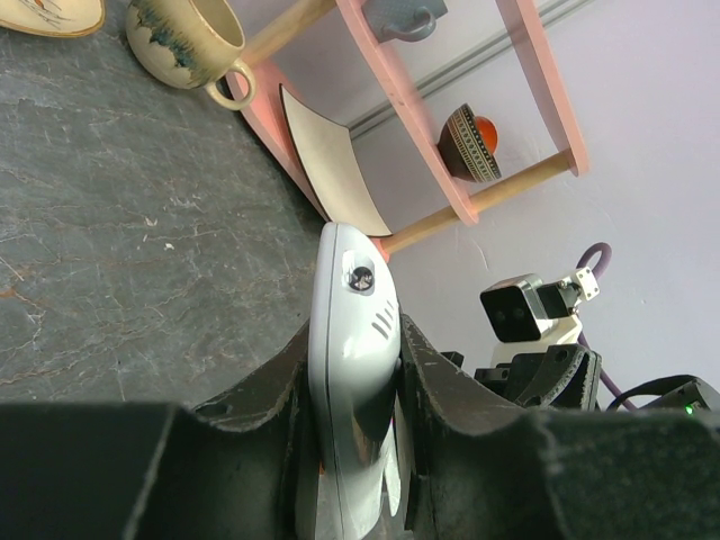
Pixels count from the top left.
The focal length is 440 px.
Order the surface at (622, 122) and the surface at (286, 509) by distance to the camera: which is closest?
the surface at (286, 509)

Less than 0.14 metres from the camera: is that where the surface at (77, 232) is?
nope

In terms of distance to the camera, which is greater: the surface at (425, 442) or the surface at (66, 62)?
the surface at (66, 62)

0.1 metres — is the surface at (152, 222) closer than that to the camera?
nope

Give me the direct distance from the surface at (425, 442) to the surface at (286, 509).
about 0.026 metres

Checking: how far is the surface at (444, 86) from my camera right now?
about 0.863 metres

